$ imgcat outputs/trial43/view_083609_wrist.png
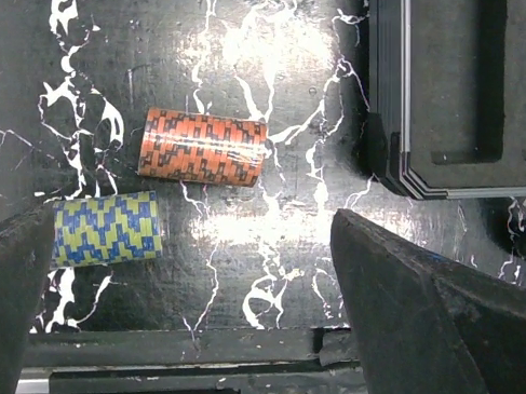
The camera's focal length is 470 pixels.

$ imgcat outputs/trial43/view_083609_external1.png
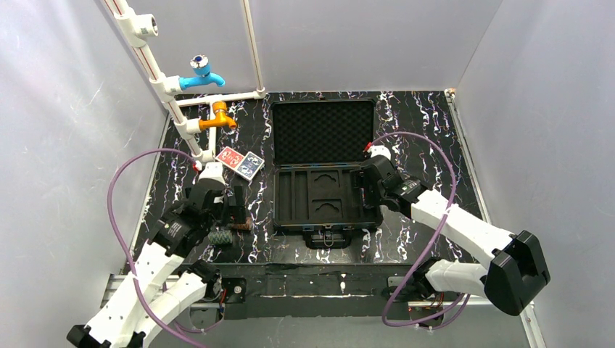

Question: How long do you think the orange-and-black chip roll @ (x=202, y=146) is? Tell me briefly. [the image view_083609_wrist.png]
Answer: around 68 mm

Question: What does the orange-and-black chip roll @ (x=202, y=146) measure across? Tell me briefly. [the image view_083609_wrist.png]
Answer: Somewhere near 38 mm.

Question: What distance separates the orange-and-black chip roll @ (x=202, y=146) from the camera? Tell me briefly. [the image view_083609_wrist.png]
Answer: It's roughly 256 mm from the lens.

